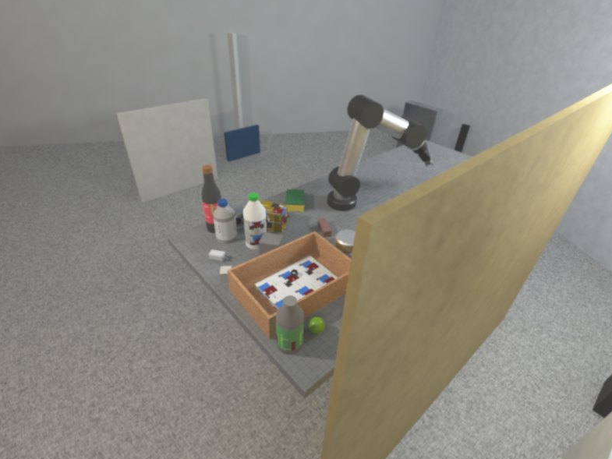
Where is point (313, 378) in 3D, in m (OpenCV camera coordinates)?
(0.017, 0.325, 0.747)

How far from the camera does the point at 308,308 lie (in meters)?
0.867

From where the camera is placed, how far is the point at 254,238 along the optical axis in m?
1.067

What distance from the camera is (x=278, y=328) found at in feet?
2.468

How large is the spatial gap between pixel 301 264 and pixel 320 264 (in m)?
0.058

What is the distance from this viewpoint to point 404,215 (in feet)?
1.369

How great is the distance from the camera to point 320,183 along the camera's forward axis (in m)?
1.467

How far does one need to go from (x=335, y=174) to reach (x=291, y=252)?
1.294 ft

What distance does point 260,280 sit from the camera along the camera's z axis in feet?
3.203

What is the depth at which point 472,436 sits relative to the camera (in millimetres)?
1459

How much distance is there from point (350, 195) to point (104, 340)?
148.0 cm

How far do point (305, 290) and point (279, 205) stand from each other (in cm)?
35.2

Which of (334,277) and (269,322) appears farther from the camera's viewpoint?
(334,277)

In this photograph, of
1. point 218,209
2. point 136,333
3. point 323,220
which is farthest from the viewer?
point 136,333

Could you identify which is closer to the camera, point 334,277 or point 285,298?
point 285,298

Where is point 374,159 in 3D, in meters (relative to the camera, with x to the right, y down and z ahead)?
(0.339, -0.347, 1.690)

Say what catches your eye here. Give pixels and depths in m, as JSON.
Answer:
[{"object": "bottle", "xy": [210, 197], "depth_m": 1.072}, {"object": "can", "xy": [344, 240], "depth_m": 1.092}]

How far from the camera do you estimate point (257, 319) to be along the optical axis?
33.22 inches
